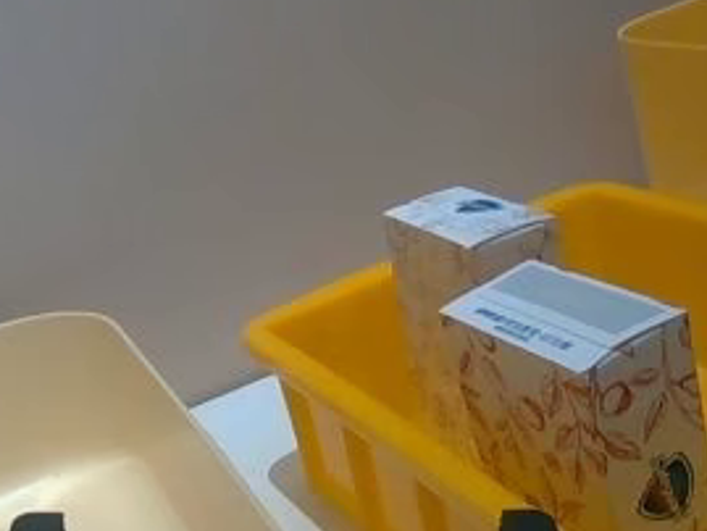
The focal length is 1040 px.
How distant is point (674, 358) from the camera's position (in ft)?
0.888

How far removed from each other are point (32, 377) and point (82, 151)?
0.103 m

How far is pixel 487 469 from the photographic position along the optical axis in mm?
321

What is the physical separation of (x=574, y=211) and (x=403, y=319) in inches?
4.10

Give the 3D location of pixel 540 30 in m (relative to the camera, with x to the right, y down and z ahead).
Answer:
(0.094, -0.119, 0.553)

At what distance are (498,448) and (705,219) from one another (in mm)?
152

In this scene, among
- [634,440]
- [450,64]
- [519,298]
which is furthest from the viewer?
[450,64]

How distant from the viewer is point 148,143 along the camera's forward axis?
0.471 metres

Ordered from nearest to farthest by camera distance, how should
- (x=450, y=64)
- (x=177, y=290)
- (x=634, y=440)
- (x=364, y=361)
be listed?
(x=634, y=440) < (x=364, y=361) < (x=177, y=290) < (x=450, y=64)

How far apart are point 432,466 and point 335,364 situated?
13.2 centimetres

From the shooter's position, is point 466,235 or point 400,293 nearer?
point 466,235

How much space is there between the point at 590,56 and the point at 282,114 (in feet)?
0.586

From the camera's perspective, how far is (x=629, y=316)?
0.272m

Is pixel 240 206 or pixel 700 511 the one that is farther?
pixel 240 206

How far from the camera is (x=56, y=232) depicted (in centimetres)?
46.1

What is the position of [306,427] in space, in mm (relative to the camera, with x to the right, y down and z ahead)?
(-18, 62, 396)

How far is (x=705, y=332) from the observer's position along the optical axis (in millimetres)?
427

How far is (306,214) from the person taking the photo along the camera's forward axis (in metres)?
0.517

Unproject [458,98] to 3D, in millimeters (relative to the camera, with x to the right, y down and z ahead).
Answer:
(52, -83, 541)

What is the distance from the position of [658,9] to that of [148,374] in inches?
14.33

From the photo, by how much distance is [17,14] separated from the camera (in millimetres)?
431

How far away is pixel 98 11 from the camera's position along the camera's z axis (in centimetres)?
44.7

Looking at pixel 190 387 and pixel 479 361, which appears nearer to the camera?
pixel 479 361
